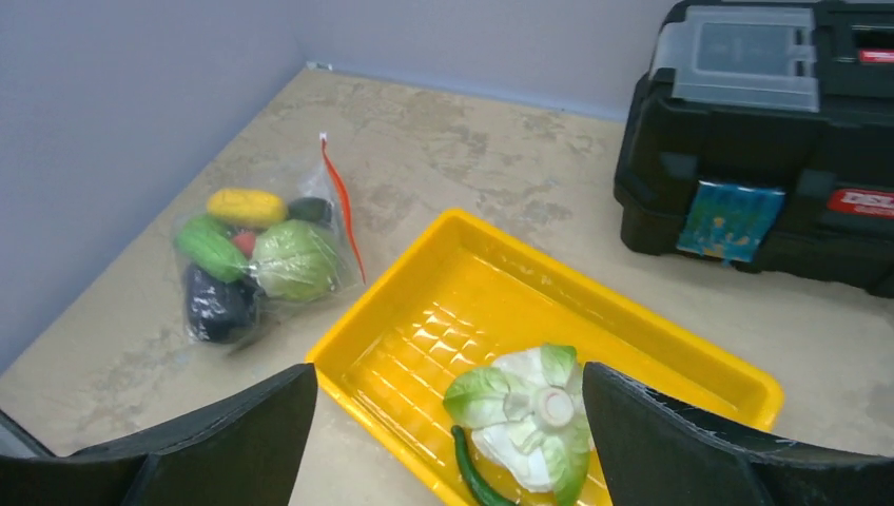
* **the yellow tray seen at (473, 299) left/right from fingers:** 28 mm to the right
